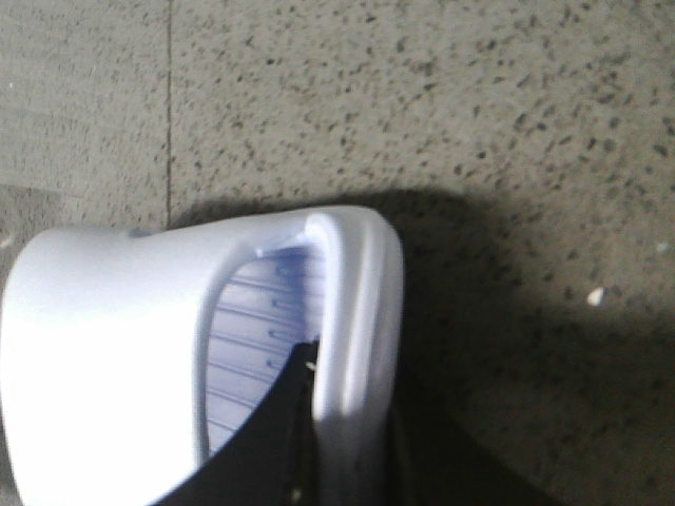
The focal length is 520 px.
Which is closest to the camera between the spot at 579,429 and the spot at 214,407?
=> the spot at 579,429
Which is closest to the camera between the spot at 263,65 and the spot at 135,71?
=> the spot at 263,65
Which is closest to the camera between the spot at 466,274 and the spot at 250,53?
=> the spot at 466,274
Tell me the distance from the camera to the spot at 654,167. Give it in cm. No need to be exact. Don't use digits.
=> ten centimetres
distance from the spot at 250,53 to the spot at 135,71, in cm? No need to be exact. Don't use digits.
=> eight centimetres
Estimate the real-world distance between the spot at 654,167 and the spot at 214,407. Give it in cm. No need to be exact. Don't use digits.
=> twelve centimetres
